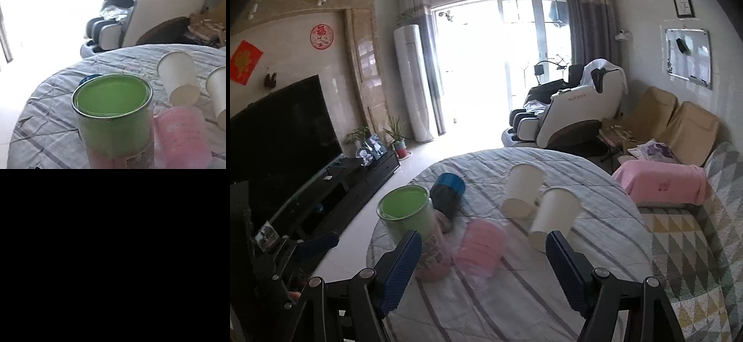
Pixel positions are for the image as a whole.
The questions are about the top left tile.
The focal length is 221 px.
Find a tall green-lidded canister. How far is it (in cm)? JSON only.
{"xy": [116, 137], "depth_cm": 17.0}
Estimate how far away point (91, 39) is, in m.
2.088
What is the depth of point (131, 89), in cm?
20.0
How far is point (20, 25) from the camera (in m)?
2.705
